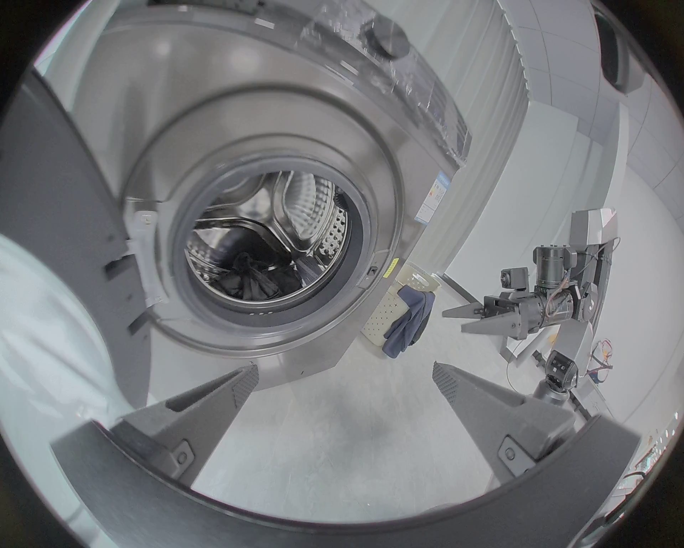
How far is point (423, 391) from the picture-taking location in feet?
2.38

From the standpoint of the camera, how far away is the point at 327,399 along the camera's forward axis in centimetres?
56.4

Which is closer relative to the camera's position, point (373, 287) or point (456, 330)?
point (373, 287)

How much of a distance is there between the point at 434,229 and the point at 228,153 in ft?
5.72

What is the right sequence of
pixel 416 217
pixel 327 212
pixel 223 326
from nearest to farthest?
pixel 223 326 → pixel 416 217 → pixel 327 212

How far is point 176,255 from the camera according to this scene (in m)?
0.17

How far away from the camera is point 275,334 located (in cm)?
36.2

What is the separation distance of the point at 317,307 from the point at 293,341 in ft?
0.34

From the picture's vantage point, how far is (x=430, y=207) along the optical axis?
35.8 centimetres

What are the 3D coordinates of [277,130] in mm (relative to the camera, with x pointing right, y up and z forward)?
(-67, 149, 158)

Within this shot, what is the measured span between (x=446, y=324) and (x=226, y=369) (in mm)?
1520

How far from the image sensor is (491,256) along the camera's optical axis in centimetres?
177.3

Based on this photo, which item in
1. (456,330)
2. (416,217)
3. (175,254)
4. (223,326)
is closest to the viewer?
(175,254)

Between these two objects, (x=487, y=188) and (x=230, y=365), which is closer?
(x=230, y=365)

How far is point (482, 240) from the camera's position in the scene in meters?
1.83

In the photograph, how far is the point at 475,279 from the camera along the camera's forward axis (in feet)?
6.50

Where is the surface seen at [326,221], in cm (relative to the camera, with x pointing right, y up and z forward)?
(-4.8, 17.4, 59.6)

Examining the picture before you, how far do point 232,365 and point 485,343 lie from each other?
1.91 m

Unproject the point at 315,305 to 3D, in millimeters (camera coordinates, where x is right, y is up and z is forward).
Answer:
(-58, -70, 401)

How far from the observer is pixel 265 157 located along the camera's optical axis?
16.7cm

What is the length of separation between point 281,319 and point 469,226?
2.27 metres

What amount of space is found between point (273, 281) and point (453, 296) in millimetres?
2142

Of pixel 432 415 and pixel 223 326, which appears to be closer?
pixel 223 326
